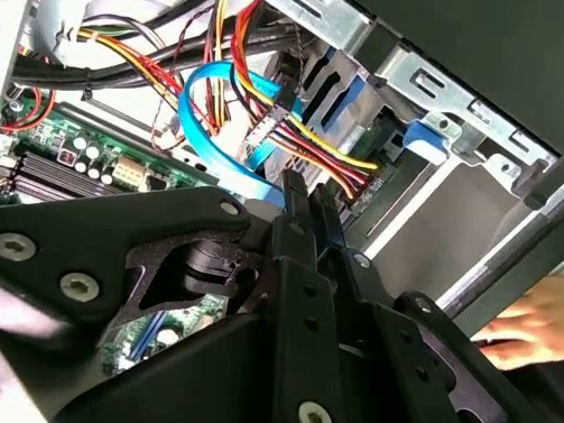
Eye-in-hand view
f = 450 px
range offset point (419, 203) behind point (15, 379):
126mm.
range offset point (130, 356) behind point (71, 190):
106mm.
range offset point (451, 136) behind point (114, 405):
109mm.
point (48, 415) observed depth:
60mm.
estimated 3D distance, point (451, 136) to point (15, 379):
156mm.
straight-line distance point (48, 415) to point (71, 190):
277mm.
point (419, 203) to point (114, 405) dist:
155mm.
